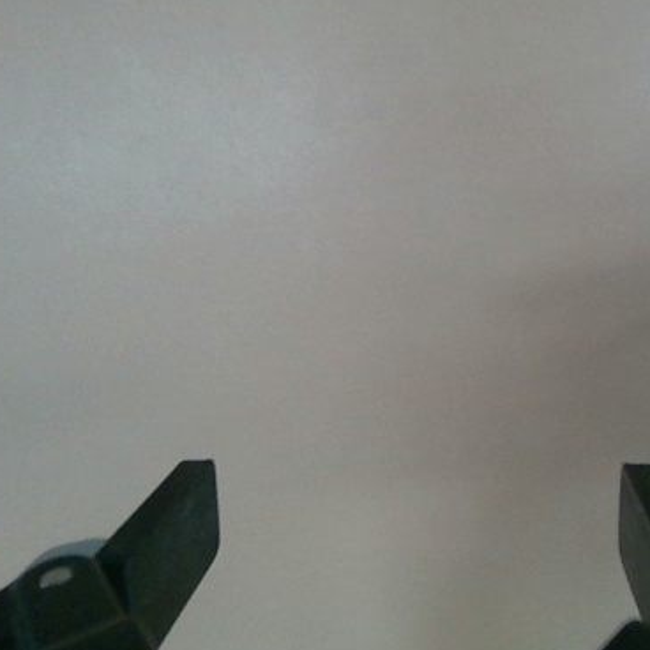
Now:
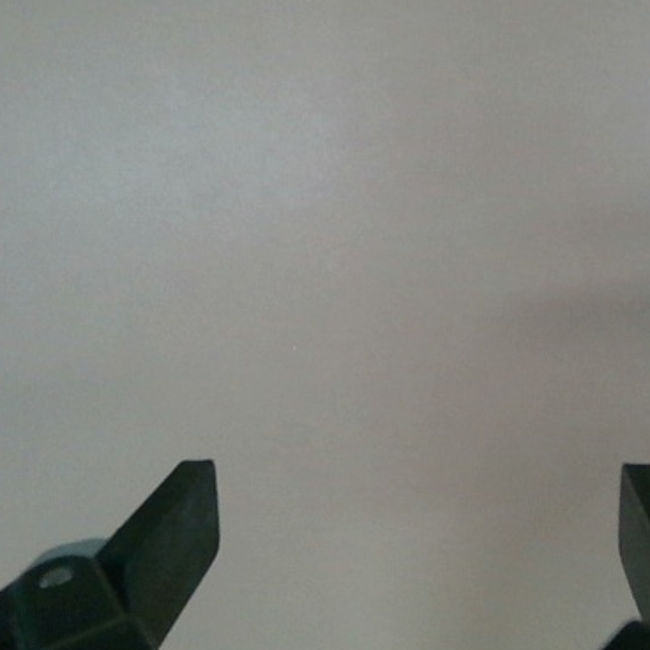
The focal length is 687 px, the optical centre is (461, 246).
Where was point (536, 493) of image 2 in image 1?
[521, 467]
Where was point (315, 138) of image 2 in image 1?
[283, 115]
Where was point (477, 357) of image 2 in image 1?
[457, 332]
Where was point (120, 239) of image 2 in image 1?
[90, 224]
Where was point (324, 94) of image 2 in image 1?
[290, 69]
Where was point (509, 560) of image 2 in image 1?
[496, 534]
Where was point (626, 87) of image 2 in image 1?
[599, 52]
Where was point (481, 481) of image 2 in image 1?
[465, 456]
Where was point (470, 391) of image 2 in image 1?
[451, 366]
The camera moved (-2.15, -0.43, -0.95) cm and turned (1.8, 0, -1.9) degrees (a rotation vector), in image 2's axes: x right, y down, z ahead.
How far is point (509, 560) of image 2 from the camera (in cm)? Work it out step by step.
In image 1: (496, 534)
Lens distortion: small
Corrected for the turn = (496, 534) rotated by (-1.8, 0, 1.9) degrees = (486, 561)
Disparity in x = 486 - 509 = -23 px
Pixels from centre = 486 - 461 = 25 px
Depth = (focal length * move right - pixels from centre * move ahead) / disparity = (687 * (-2.15) - 25 * (-0.95)) / (-23) = (-1477.05 - (-23.75)) / (-23) = -1453.3 / (-23) = 63.2 cm
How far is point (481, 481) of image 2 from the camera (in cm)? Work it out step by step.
In image 1: (465, 456)
Lens distortion: small
Corrected for the turn = (465, 456) rotated by (-1.8, 0, 1.9) degrees = (458, 480)
Disparity in x = 458 - 481 = -23 px
Pixels from centre = 458 - 461 = -3 px
Depth = (focal length * move right - pixels from centre * move ahead) / disparity = (687 * (-2.15) - (-3) * (-0.95)) / (-23) = (-1477.05 - 2.85) / (-23) = -1479.9 / (-23) = 64.3 cm
